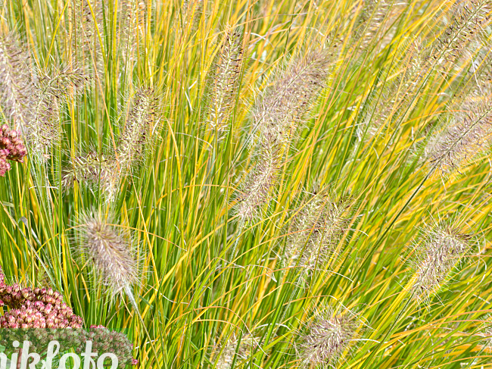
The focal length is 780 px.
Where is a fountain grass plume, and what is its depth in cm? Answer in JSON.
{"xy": [131, 142], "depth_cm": 69.4}
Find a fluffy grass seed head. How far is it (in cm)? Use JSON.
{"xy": [23, 91], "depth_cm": 68.1}
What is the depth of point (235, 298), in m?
0.78
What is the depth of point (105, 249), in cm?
62.6
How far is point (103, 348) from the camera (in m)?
0.58
